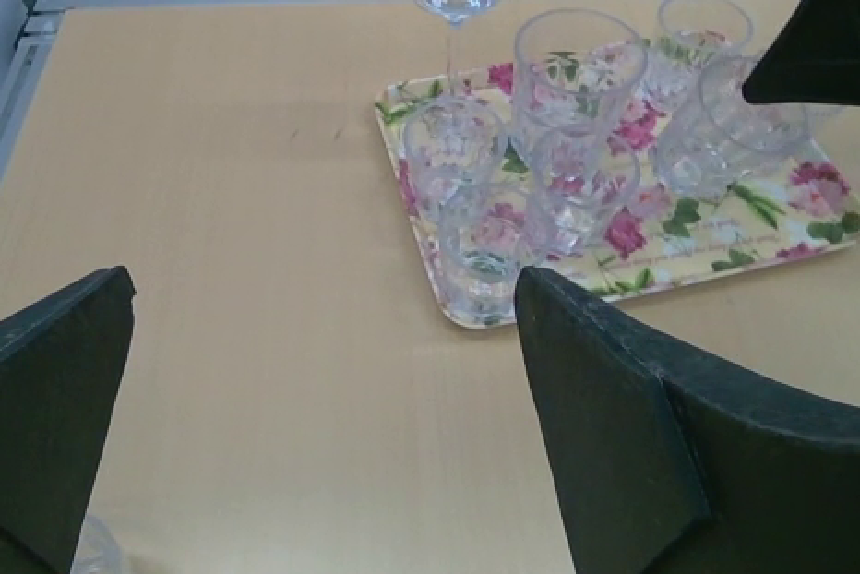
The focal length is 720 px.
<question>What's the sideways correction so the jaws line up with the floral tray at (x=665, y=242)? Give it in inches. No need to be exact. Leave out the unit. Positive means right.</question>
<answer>8</answer>
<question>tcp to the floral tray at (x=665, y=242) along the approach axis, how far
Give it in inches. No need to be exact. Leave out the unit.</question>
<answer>8</answer>
